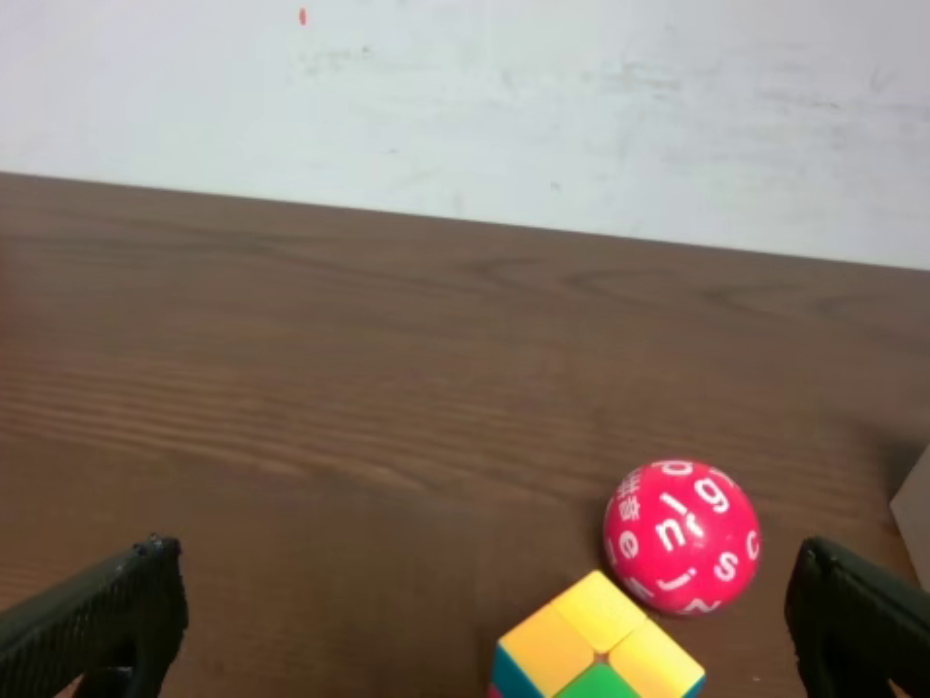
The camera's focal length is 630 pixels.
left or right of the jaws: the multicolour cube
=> Right
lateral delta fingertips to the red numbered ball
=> 8.1 cm right
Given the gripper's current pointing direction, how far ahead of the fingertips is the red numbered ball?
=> 12.1 cm
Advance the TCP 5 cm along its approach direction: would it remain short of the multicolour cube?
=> Yep
